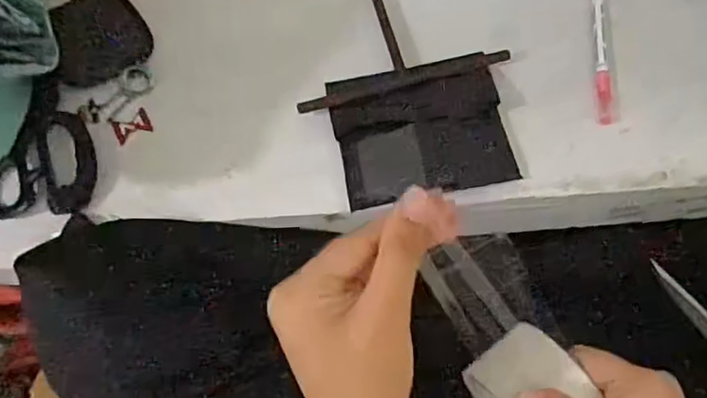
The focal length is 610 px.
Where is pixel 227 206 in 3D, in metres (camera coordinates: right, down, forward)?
(-0.096, 0.004, 0.488)

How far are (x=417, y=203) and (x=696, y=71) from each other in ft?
1.139

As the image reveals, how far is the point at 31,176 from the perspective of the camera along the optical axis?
0.523m

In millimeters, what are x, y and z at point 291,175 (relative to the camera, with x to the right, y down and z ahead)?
(-47, -20, 489)

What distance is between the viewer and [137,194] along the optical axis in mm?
510

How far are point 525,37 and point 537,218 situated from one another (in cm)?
16.5

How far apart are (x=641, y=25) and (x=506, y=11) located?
117mm

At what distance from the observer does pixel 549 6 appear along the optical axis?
1.743 feet

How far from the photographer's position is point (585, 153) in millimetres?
464

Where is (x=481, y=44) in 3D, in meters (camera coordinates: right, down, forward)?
(0.114, -0.137, 0.523)

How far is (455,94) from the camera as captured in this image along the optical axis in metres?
0.487

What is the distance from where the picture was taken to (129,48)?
579 millimetres

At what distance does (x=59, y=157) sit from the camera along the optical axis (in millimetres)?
531

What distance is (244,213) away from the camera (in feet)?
1.584

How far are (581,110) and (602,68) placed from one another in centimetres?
4.1

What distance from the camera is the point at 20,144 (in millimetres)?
535

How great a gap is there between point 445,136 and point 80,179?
11.82 inches

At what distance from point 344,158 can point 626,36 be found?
0.265m

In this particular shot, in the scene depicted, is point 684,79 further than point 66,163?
No
